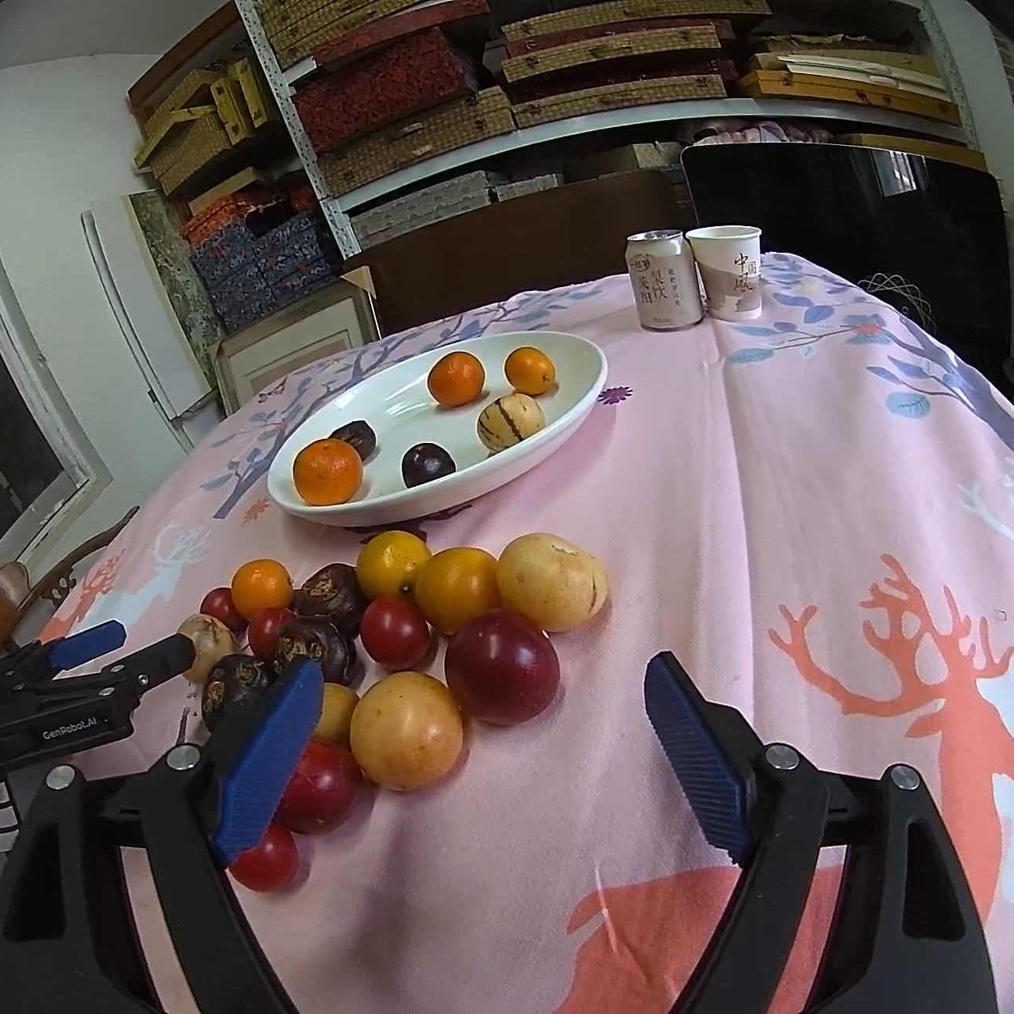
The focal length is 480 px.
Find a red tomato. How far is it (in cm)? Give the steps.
Position in the image: (394, 628)
Edge pixels: (368, 607), (421, 660)
Size in pixels = sqrt((421 - 368)^2 + (660 - 607)^2) = 75 px
Physical size ≈ 3.2 cm
Distance from the camera = focal length * physical size / size in pixels = 480 * 3.2 / 75 = 20.5 cm
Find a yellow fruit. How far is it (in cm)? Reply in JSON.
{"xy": [454, 586], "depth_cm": 19.1}
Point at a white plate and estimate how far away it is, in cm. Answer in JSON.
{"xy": [394, 399], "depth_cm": 42.2}
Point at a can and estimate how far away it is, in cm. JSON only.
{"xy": [662, 279], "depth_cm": 36.6}
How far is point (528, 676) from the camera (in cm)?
15.2
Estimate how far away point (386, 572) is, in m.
0.21
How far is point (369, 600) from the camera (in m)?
0.23
